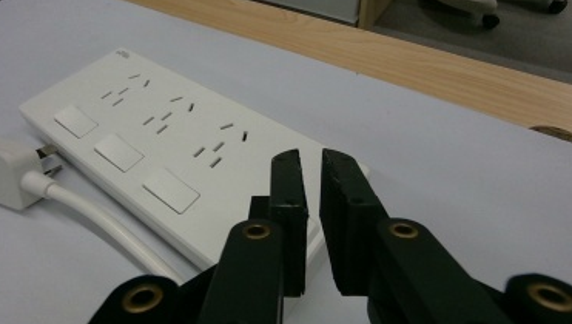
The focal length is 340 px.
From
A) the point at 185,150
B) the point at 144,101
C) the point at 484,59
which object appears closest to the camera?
the point at 185,150

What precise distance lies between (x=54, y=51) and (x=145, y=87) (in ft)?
0.490

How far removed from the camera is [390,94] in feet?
0.795

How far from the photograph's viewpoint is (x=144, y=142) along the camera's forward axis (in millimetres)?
186

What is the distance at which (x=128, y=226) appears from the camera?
0.603ft

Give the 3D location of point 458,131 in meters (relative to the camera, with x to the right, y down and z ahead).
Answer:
(0.113, -0.020, 0.219)

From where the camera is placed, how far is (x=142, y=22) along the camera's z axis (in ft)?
1.052

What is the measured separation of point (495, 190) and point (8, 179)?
267mm

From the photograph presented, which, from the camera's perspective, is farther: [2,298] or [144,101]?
[144,101]

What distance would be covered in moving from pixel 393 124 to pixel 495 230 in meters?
0.087

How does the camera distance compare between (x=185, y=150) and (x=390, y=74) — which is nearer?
(x=185, y=150)

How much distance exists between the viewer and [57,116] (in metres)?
0.201

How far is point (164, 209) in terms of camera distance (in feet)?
0.526

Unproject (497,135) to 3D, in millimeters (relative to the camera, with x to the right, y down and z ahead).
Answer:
(136, -17, 216)

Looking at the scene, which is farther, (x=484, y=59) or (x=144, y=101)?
(x=484, y=59)

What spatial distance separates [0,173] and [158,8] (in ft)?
0.893

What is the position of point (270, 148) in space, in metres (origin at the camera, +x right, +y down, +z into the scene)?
(-0.008, -0.007, 0.180)

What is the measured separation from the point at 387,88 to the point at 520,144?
0.299 ft

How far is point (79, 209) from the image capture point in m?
0.169

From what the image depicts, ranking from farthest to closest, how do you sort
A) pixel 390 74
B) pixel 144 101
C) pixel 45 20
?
1. pixel 45 20
2. pixel 390 74
3. pixel 144 101

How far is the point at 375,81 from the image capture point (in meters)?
0.253

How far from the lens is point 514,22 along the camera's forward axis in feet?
4.750

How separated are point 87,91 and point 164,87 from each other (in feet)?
0.170
